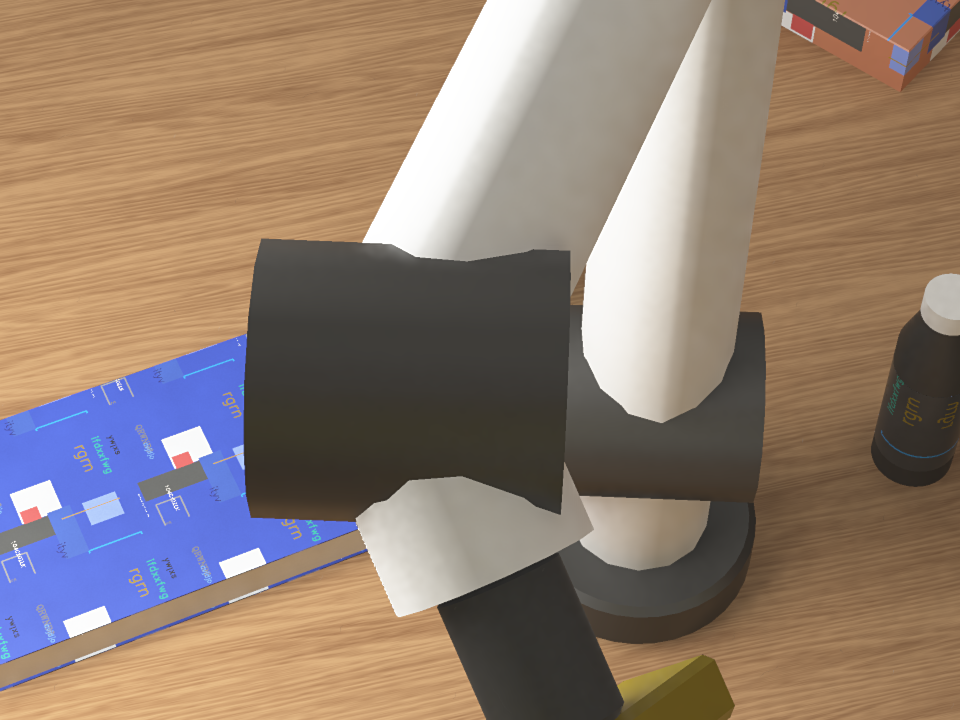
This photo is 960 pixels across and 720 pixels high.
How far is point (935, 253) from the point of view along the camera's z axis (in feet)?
4.81

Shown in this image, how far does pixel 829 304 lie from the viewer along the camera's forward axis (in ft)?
4.74

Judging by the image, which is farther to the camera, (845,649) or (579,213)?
(845,649)

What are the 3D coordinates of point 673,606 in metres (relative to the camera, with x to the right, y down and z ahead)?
(0.099, 0.127, 1.282)

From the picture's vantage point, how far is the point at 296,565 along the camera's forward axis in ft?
4.33

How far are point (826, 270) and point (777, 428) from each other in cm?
11.9

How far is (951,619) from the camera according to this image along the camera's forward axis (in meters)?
1.32

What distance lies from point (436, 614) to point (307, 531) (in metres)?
0.08

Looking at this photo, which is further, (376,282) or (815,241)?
(815,241)

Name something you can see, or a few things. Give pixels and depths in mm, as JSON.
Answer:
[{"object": "bottle", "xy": [923, 392], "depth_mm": 1301}]

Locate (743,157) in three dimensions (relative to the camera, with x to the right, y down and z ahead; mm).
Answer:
(113, -87, 1070)

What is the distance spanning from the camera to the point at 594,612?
1286mm

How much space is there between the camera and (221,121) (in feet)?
4.99

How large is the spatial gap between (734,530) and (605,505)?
8.9 cm

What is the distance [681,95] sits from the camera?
1.03 meters

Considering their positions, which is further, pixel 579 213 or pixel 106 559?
pixel 106 559

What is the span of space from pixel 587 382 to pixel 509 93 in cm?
35.9

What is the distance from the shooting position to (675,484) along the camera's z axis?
120.8 cm
